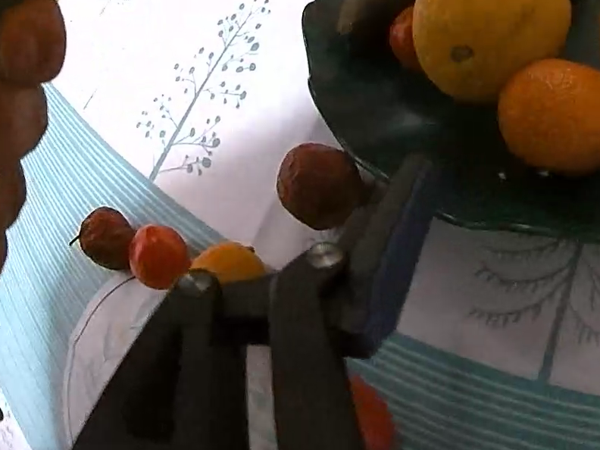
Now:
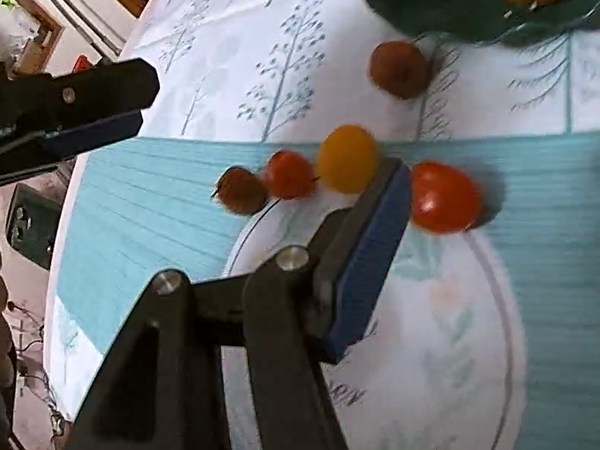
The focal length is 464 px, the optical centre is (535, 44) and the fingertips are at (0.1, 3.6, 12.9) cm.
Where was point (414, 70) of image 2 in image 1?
[340, 204]
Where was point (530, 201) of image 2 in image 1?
out of view
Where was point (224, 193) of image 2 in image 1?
[87, 242]
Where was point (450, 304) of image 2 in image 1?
out of view
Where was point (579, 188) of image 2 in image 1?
out of view
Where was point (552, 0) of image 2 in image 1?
[575, 174]
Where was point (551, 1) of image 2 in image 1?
[573, 175]
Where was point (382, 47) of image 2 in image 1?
[305, 151]
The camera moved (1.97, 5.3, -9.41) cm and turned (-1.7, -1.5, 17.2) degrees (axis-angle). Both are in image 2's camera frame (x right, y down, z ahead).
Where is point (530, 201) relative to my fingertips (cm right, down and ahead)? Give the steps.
In image 1: out of view, so can't triangulate
Estimated depth ≈ 19.6 cm
Right of the camera ≈ -0.2 cm
Down from the camera ≈ 7.0 cm
Offset = (right, down, depth) - fingertips = (-0.2, 7.0, 19.6) - (0.1, 3.6, 12.9) = (-0.3, 3.4, 6.7) cm
Between the fingers? no
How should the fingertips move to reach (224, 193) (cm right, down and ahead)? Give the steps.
In image 1: (87, 242)
Lens distortion: too large to triangulate
Estimated depth ≈ 22.2 cm
Right of the camera ≈ -18.7 cm
Down from the camera ≈ 9.0 cm
Offset = (right, down, depth) - fingertips = (-18.7, 9.0, 22.2) - (0.1, 3.6, 12.9) = (-18.8, 5.4, 9.3) cm
Between the fingers? no
